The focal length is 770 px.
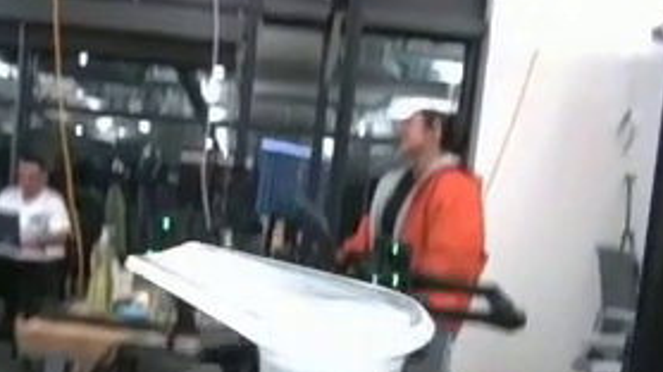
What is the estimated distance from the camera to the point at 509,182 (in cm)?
454.5

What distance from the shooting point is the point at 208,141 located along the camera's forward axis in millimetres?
4575

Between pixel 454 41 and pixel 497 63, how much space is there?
1.058 ft

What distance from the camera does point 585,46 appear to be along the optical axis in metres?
4.537

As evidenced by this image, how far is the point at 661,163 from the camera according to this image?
0.683m

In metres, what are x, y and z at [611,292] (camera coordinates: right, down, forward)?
(1.476, 0.574, 4.249)

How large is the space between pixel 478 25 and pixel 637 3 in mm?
838

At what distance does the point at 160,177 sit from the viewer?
14.911 ft

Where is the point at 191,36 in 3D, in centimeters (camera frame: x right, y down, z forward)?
(-82.9, -87.0, 459.8)

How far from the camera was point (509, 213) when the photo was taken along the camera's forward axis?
178.31 inches

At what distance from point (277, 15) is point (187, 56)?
1.913 ft

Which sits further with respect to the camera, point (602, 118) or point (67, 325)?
point (602, 118)

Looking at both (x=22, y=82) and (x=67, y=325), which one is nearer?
(x=67, y=325)

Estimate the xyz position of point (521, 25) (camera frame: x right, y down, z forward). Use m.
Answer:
(1.044, -0.887, 4.594)

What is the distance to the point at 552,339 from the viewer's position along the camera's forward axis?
14.465 feet

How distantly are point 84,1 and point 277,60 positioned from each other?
46.59 inches

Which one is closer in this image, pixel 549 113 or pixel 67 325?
pixel 67 325

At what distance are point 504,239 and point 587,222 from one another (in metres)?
0.449

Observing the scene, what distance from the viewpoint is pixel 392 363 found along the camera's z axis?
0.290 ft

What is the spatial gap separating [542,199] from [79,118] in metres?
2.710

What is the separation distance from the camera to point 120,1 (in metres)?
4.539
